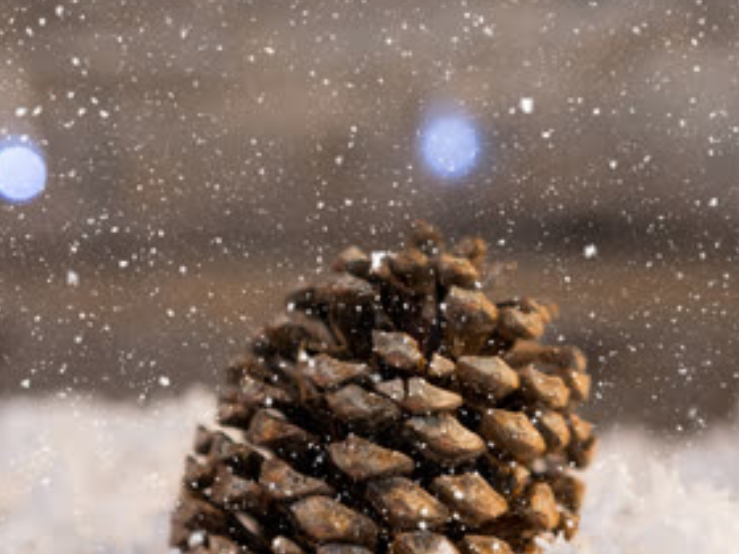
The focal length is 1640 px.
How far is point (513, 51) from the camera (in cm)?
33.8
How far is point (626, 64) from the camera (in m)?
0.338
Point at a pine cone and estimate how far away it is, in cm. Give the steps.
Pixel: (389, 431)
Opposite edges: (172, 542), (568, 346)
Apparent size = sqrt((568 - 172)^2 + (542 - 346)^2) = 442 px
Real size ≈ 7.2 cm
Depth = focal length * real size / apparent size = 1640 * 7.2 / 442 = 26.7 cm
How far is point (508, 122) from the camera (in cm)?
34.3
